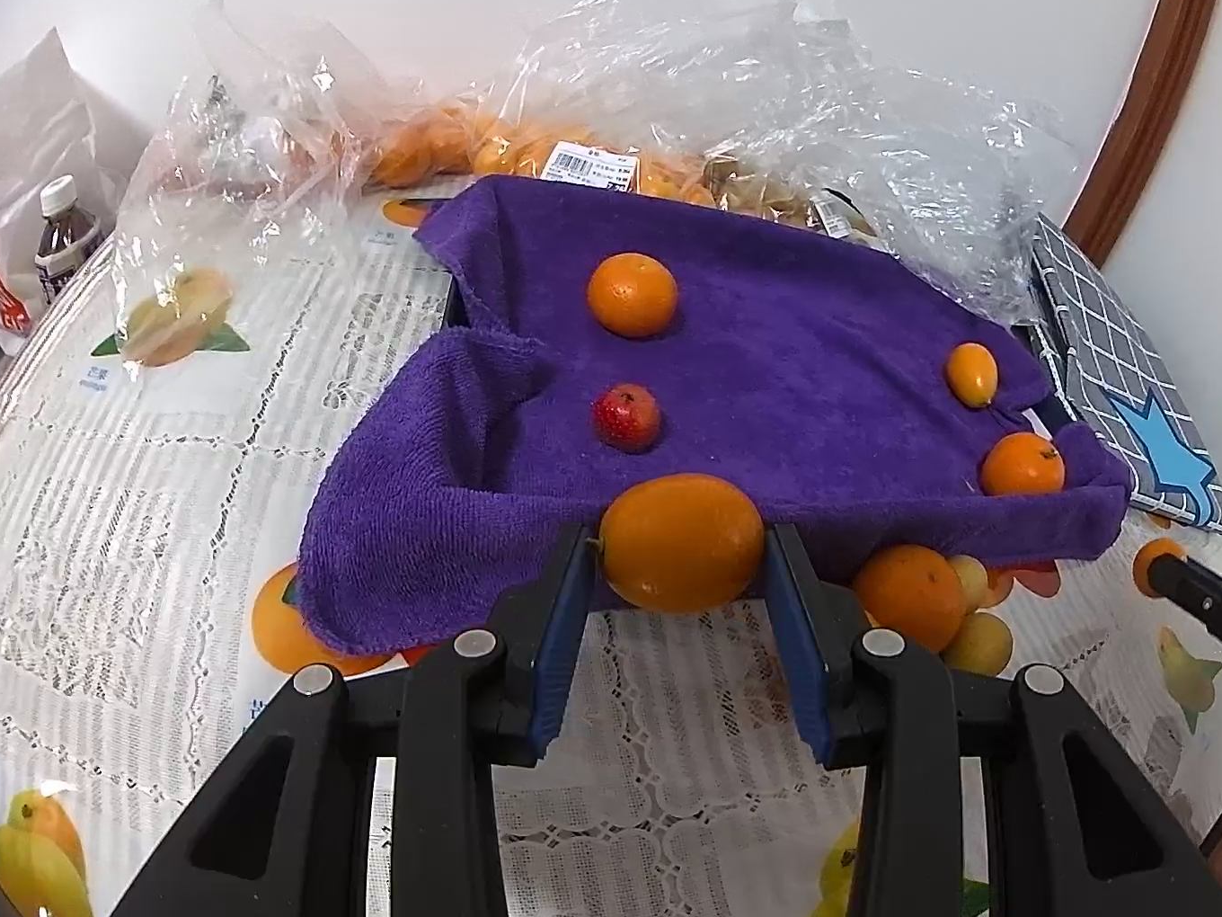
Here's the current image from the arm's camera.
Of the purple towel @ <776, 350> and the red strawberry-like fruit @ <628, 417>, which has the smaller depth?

The red strawberry-like fruit.

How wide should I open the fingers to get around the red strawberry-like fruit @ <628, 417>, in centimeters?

2.4 centimeters.

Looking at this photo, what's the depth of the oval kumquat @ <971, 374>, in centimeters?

28.5 centimeters.

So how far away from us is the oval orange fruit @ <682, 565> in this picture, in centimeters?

10.8 centimeters.

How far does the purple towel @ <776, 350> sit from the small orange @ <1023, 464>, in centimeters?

13.4 centimeters.

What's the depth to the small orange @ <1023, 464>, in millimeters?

216 millimeters.

